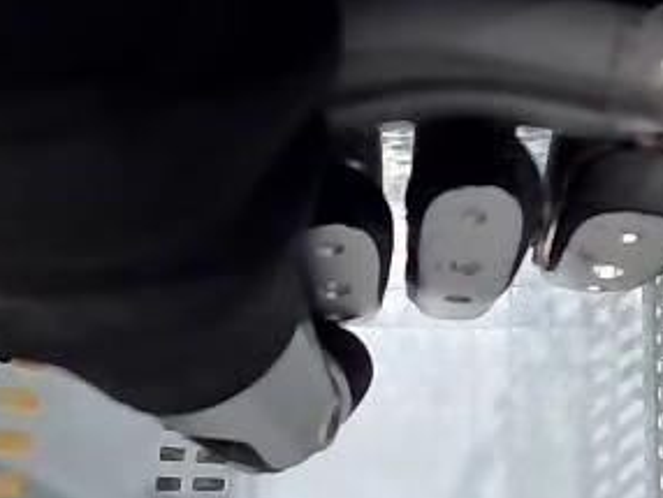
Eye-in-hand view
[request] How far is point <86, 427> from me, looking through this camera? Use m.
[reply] Estimated at 0.271m.
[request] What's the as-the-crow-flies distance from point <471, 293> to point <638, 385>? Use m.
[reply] Estimated: 0.268m.
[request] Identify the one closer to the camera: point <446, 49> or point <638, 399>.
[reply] Point <446, 49> is closer to the camera.
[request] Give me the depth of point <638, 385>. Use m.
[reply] Looks like 0.330m.
